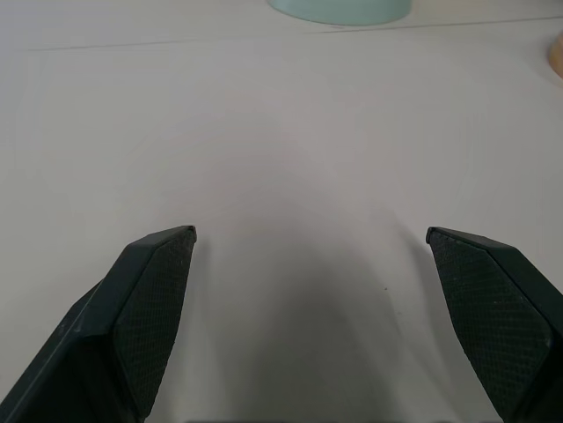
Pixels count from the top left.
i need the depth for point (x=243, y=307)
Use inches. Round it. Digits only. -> 4
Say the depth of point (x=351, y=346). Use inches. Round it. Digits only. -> 4
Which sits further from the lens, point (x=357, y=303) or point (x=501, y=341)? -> point (x=357, y=303)
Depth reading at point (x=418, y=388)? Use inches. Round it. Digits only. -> 4
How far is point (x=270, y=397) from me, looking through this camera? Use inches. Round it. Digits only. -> 4
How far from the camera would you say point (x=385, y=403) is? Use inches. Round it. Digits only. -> 4
